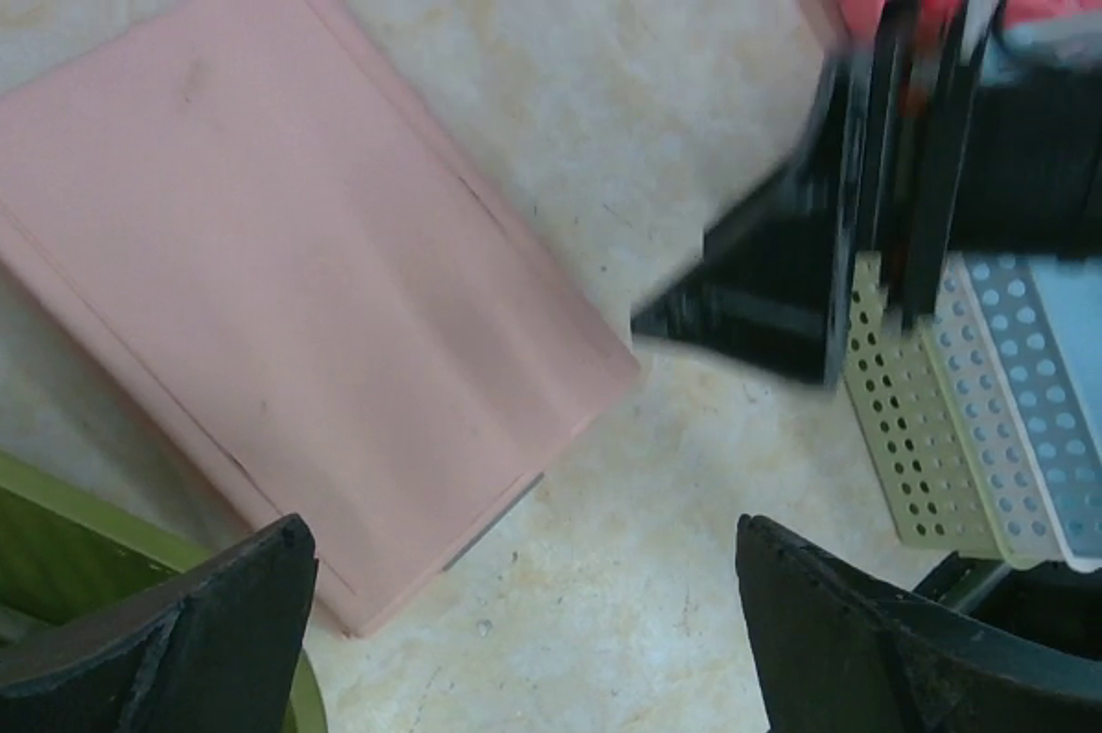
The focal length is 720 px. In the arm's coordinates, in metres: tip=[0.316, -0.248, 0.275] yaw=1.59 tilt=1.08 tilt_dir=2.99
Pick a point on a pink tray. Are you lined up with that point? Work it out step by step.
Pink tray: at (227, 197)
Going straight down, the gripper lands at: (413, 558)
Offset right in the image ≈ -0.086 m
Offset up in the image ≈ 0.154 m
Image right, in the arm's axes = (cos(yaw), sin(yaw)) = (cos(1.59), sin(1.59)) = (-0.019, 1.000)
Image up, in the arm's axes = (-sin(yaw), cos(yaw)) = (-1.000, -0.019)
Move = offset right × image right + offset up × image up = -0.086 × (-0.019, 1.000) + 0.154 × (-1.000, -0.019) = (-0.152, -0.089) m
New position = tip + move = (0.316, -0.248) + (-0.152, -0.089) = (0.164, -0.337) m
Distance to move = √((-0.152)² + (-0.089)²) = 0.176 m
Lined up (within 0.02 m)? 0.176 ≥ 0.02, so no
